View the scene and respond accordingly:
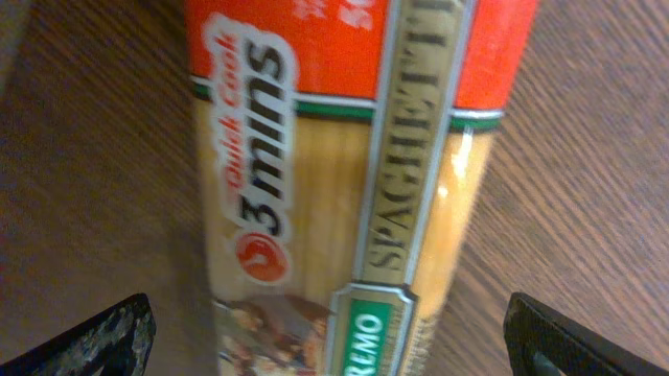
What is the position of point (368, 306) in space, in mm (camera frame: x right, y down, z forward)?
(11, 36, 103)

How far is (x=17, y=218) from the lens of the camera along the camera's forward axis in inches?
6.73

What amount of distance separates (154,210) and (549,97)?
152 mm

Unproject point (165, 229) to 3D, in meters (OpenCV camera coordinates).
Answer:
(-0.074, 0.019, 0.150)

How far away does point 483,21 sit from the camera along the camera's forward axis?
6.8 cm

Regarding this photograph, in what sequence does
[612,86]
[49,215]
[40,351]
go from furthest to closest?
[49,215]
[612,86]
[40,351]

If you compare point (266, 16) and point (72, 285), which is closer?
point (266, 16)

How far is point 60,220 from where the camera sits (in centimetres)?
16.4

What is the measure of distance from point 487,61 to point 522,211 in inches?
2.35

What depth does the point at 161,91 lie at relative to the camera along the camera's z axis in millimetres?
122

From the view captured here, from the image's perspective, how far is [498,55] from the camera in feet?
0.24

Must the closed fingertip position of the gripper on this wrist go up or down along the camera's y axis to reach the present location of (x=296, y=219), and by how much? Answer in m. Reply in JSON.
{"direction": "up", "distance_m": 0.026}

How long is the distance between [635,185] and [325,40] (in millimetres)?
100

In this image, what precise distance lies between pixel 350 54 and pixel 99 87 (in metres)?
0.11

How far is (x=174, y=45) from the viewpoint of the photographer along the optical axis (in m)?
0.11

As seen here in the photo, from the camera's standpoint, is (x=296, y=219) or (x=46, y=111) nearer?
(x=296, y=219)

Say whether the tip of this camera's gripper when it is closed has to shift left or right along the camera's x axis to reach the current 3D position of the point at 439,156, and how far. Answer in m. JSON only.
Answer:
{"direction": "right", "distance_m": 0.026}

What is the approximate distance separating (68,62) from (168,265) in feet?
0.31

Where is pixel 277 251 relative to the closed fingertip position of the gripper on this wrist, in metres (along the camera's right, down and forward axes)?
(-0.016, -0.016, 0.005)

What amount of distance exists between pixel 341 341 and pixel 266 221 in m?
0.05

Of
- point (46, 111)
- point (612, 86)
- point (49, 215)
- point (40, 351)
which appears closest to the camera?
point (40, 351)

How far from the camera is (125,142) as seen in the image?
0.14 metres

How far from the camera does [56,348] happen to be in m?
0.06

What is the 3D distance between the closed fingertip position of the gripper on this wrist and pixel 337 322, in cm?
1.5

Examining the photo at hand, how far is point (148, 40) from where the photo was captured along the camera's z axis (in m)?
0.12

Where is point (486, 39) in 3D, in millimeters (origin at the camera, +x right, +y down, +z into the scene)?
(32, -31, 70)

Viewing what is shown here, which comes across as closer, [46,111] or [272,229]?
[272,229]
